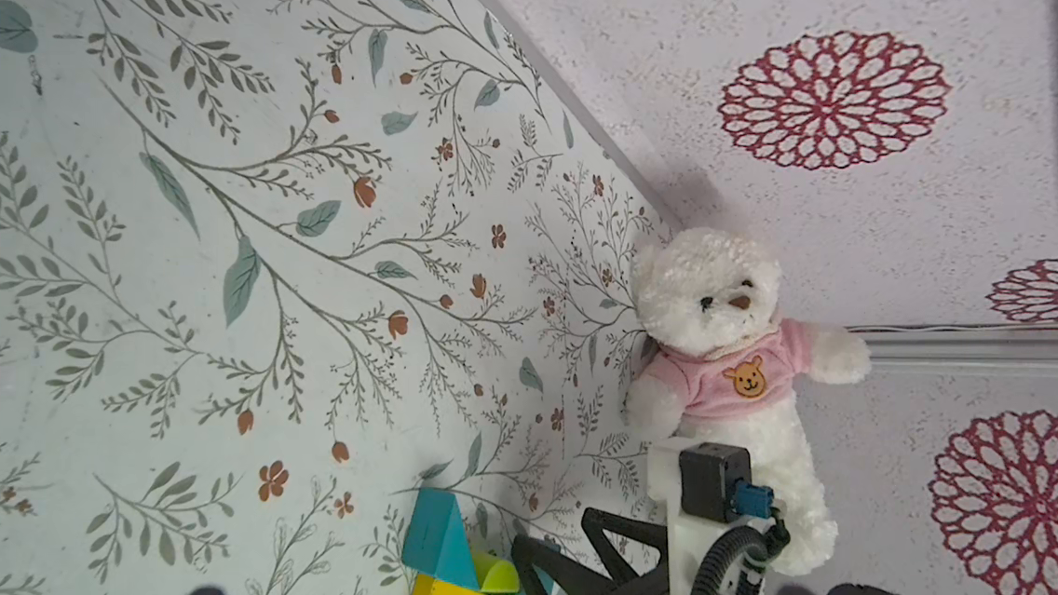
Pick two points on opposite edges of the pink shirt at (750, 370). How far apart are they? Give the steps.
Actual size: about 13.3 cm
Opposite edges: (674, 389), (811, 356)
Size in the image = sqrt((811 - 674)^2 + (389 - 356)^2) = 141 px
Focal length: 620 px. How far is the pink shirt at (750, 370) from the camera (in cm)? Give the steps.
Depth = focal length * actual size / size in the image = 620 * 13.3 / 141 = 58.5 cm
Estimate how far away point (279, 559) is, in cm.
30.3
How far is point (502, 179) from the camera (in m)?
0.454
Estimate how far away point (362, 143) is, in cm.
36.3
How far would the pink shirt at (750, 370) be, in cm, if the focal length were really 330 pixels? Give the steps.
Depth = focal length * actual size / size in the image = 330 * 13.3 / 141 = 31.1 cm
